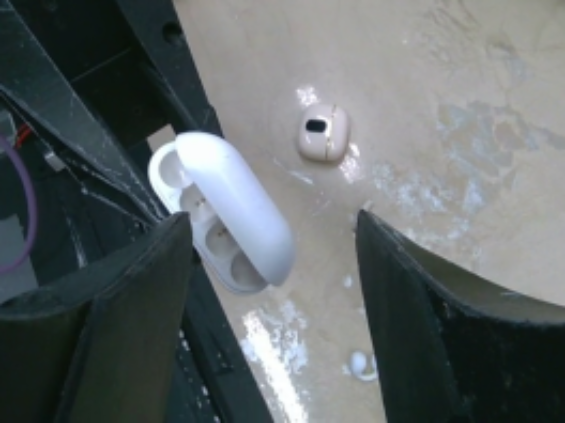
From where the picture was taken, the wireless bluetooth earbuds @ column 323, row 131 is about 38.5 cm away.
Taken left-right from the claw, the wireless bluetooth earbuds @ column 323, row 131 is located 4.3 cm to the right.
